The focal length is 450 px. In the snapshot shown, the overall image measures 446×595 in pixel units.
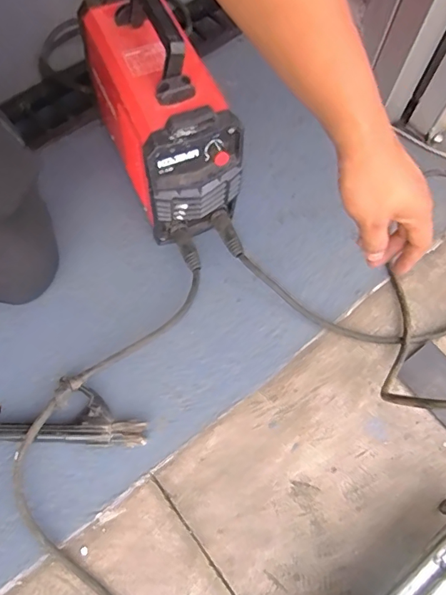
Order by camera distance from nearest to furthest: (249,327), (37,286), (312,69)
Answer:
(312,69), (37,286), (249,327)

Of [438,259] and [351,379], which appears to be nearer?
[351,379]

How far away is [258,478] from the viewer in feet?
1.727

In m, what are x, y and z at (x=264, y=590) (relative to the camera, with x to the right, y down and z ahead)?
(0.046, 0.327, 0.471)

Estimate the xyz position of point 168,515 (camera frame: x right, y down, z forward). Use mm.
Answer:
(-64, 258, 501)

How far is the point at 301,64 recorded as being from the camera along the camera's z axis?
377 mm

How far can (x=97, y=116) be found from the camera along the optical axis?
0.764 metres

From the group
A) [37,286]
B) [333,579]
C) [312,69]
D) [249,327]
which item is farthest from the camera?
[249,327]

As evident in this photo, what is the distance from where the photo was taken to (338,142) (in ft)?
1.321

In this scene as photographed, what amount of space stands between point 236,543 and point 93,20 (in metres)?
0.673

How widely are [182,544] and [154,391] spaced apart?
0.185m

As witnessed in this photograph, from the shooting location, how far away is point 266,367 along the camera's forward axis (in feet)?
1.954

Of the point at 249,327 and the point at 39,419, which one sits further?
the point at 249,327

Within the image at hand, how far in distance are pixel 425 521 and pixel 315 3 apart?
0.522 metres

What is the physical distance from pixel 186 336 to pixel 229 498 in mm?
217

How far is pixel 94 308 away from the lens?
61.7 cm

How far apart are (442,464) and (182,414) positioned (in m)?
0.325

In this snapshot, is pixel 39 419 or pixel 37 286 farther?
pixel 37 286

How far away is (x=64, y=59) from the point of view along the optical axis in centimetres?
81.1

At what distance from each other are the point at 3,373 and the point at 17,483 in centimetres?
15.1

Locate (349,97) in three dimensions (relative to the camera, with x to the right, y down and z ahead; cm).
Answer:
(9.8, -15.4, 37.8)

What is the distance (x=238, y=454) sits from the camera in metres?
0.539

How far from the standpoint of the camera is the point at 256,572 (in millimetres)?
479
